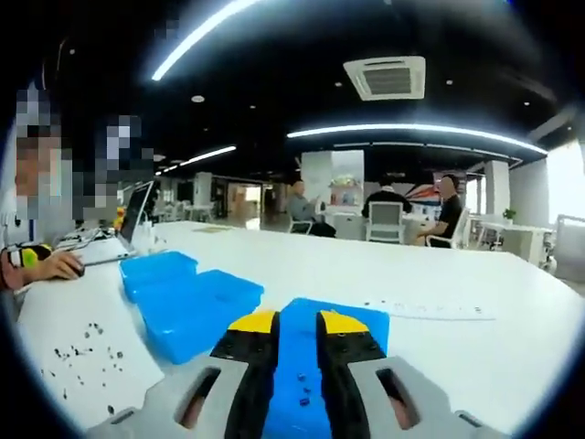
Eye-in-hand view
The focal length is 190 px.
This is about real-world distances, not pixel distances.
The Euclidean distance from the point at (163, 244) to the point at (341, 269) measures 0.60 m.
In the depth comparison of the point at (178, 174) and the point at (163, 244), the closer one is the point at (163, 244).
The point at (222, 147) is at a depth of 4.48 m.
